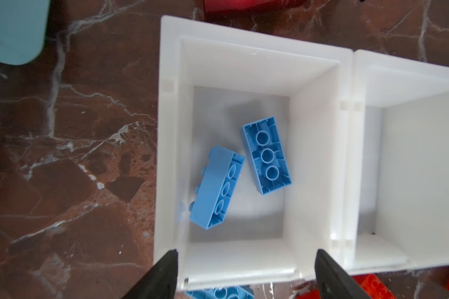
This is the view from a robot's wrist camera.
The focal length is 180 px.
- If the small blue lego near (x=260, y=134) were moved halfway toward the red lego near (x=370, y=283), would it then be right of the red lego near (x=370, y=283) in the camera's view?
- no
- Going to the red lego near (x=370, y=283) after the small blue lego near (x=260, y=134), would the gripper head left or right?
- right
